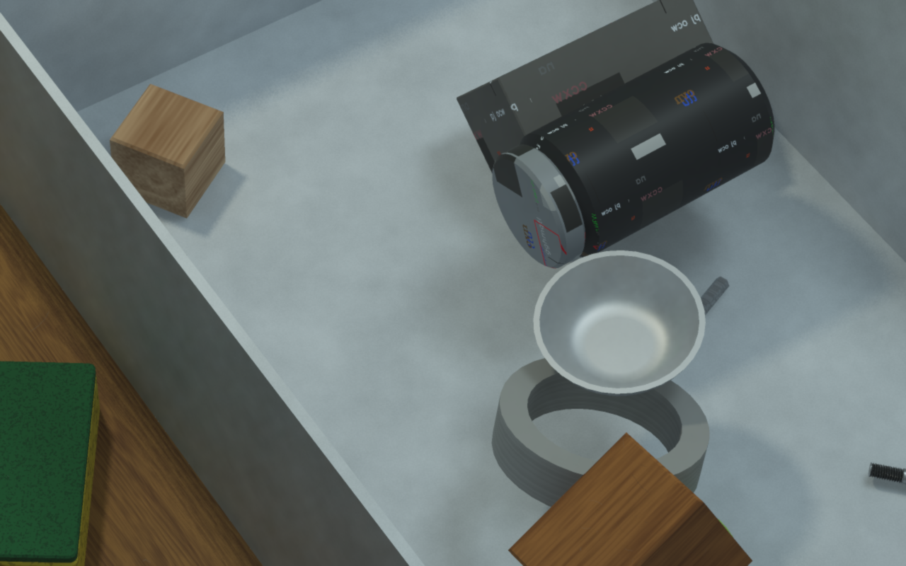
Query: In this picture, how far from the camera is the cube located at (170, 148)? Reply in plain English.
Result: About 1.35 m from the camera.
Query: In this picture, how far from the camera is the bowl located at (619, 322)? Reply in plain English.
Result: About 1.26 m from the camera.
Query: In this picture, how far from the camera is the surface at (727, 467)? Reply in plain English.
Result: About 1.30 m from the camera.
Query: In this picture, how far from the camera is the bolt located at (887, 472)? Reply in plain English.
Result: About 1.29 m from the camera.
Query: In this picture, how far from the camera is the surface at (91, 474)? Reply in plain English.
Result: About 1.27 m from the camera.
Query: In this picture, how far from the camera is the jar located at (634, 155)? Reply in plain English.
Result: About 1.27 m from the camera.
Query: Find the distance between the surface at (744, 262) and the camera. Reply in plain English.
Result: That's 1.38 m.
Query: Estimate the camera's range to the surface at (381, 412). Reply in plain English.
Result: Roughly 1.31 m from the viewpoint.
